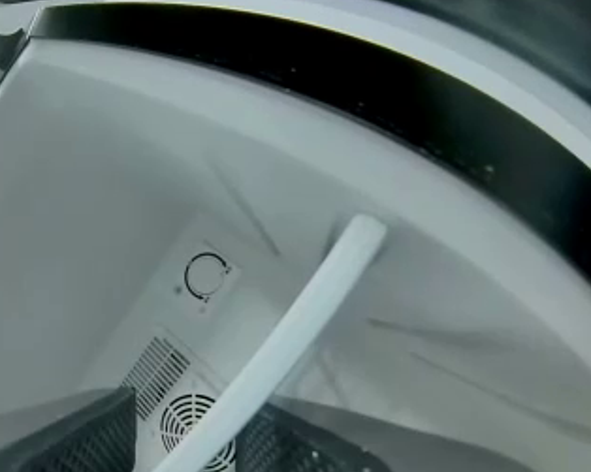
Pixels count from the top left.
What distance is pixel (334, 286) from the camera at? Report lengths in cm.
7.1 cm.
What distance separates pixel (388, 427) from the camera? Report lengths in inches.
3.1 in.
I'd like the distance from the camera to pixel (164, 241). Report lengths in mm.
241 mm.
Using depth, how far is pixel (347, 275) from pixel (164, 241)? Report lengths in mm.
215 mm.
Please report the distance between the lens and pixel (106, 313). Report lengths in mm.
215 mm.
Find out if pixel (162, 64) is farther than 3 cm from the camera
Yep.
